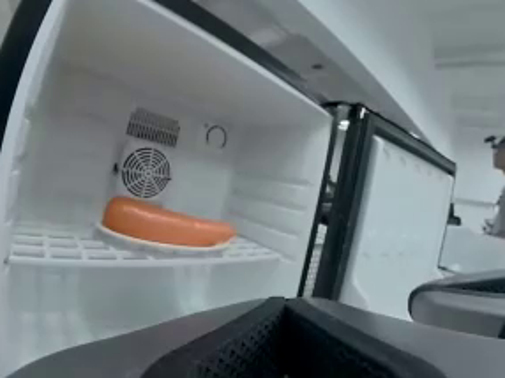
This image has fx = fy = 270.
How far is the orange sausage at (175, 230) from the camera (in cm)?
33.4
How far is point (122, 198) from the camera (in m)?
0.301
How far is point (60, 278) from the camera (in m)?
0.315
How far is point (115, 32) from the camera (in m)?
0.222
